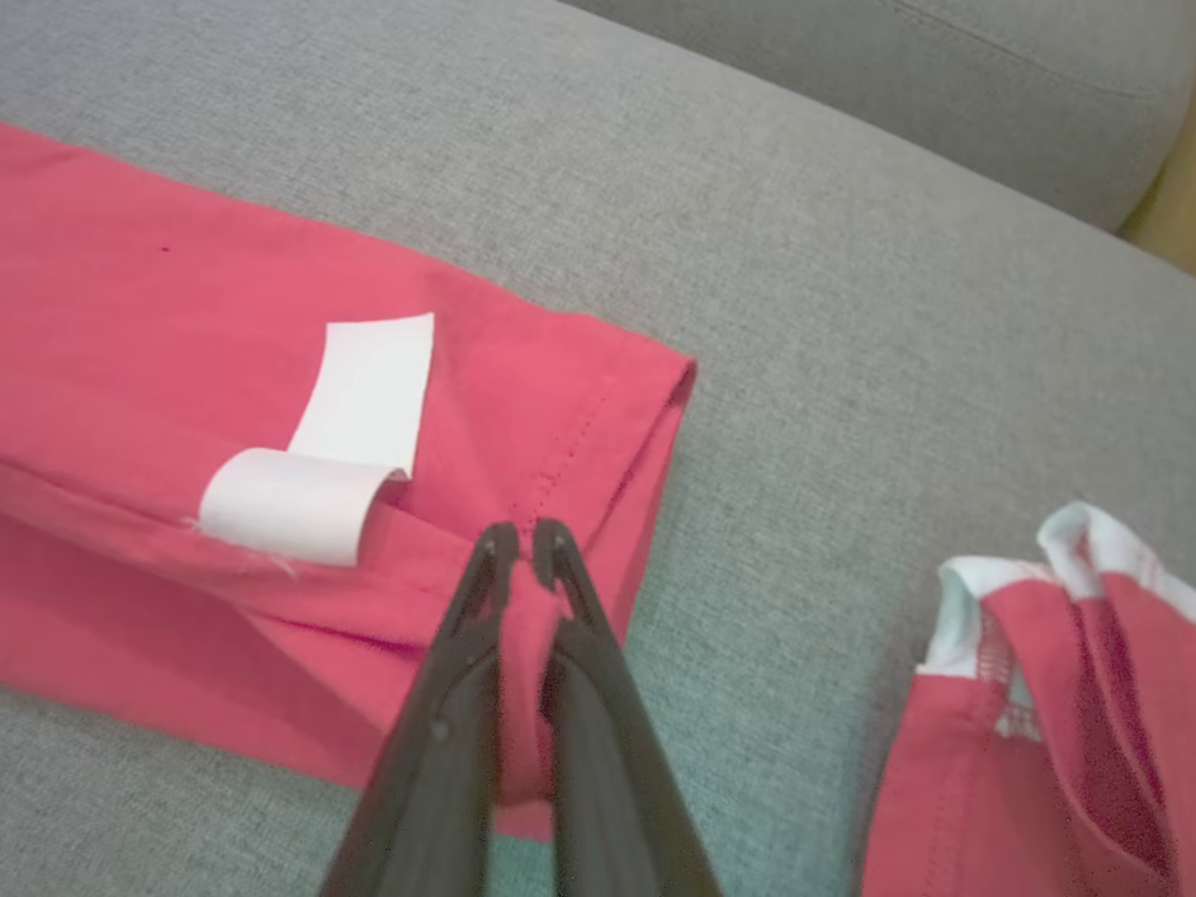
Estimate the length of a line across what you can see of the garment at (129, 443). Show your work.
Real span: about 13.0 cm
Edge pixels: (49, 696), (209, 193)
Span in the image = sqrt((209 - 49)^2 + (696 - 193)^2) = 528 px
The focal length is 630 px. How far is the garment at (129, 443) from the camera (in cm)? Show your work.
Distance from the camera = focal length * real span / span in the image = 630 * 13.0 / 528 = 15.5 cm
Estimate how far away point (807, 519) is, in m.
0.160
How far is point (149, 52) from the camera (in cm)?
20.0
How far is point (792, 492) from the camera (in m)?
0.162
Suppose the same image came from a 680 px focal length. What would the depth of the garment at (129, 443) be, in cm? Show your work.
Distance from the camera = focal length * real span / span in the image = 680 * 13.0 / 528 = 16.7 cm
